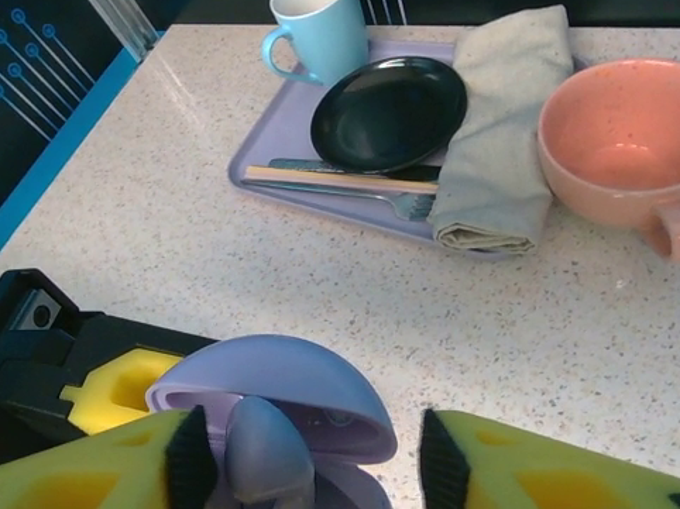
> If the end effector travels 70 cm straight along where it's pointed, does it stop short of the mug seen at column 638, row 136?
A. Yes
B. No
B
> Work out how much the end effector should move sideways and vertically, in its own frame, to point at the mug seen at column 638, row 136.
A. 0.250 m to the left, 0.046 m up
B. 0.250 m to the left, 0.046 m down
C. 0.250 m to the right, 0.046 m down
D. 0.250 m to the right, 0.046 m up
C
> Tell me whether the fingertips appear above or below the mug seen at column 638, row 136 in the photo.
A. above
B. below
B
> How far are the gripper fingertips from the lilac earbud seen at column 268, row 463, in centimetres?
0.9 cm
